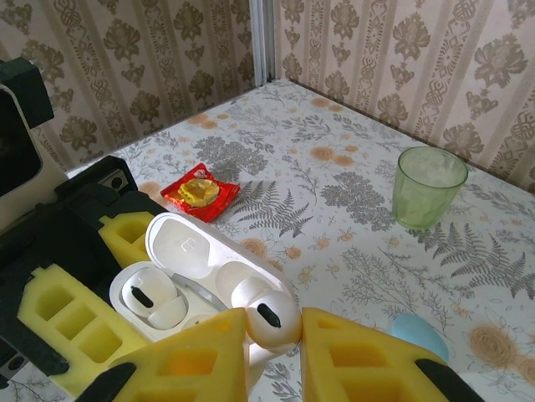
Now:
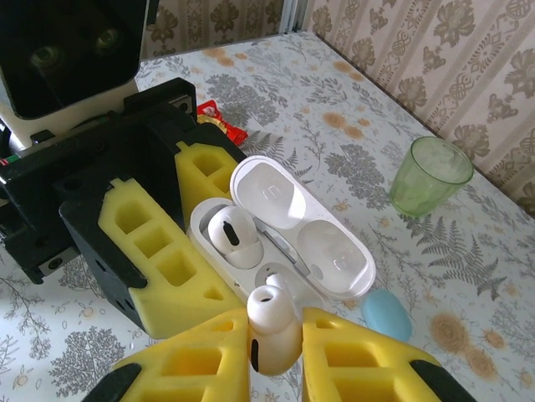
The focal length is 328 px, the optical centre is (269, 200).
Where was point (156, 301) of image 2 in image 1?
moved
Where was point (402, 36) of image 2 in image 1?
[367, 61]
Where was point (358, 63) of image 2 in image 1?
[334, 95]
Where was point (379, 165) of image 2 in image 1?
[375, 186]
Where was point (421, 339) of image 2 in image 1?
[463, 359]
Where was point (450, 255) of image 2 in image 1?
[472, 261]
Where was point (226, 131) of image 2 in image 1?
[218, 189]
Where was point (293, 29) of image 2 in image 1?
[268, 80]
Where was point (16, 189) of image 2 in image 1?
moved
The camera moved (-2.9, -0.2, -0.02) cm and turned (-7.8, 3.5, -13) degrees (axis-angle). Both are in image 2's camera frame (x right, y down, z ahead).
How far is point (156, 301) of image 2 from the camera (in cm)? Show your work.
Match in image 1: it moved, so can't triangulate
Depth: about 10.0 cm
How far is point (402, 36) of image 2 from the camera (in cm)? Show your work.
Match in image 1: (367, 61)
Lens distortion: small
Corrected for the turn = (367, 61) rotated by (7.8, -3.5, 13) degrees = (386, 34)
Shift in x = 386 - 402 = -16 px
Pixels from centre = 386 - 269 = 117 px
Depth = (focal length * move right - pixels from centre * move ahead) / shift = (328 * (-2.9) - 117 * (-0.02)) / (-16) = (-951.2 - (-2.34)) / (-16) = -948.86 / (-16) = 59.3 cm
